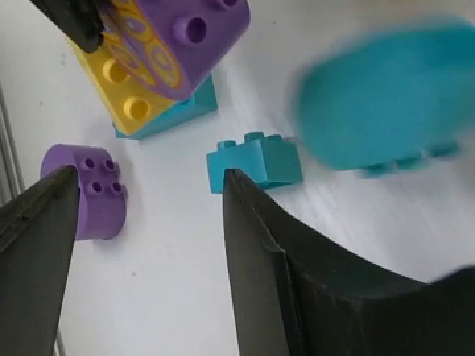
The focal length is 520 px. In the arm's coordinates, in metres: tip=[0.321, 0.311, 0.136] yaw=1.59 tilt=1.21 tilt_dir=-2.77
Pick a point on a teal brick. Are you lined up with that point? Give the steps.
Teal brick: at (401, 96)
Going straight down, the gripper lands at: (329, 193)
Error right in the image ≈ 0.051 m
Error up in the image ≈ 0.028 m
Image right, in the arm's axes = (cos(yaw), sin(yaw)) = (cos(1.59), sin(1.59)) = (-0.019, 1.000)
Image up, in the arm's axes = (-sin(yaw), cos(yaw)) = (-1.000, -0.019)
Move = error right · image right + error up · image up = 0.051 · (-0.019, 1.000) + 0.028 · (-1.000, -0.019) = (-0.029, 0.050) m
Target = tip + move = (0.321, 0.311) + (-0.029, 0.050) = (0.292, 0.361) m
Length of the move = √((-0.029)² + 0.050²) = 0.058 m
Lined up (within 0.02 m)? 0.058 ≥ 0.02, so no
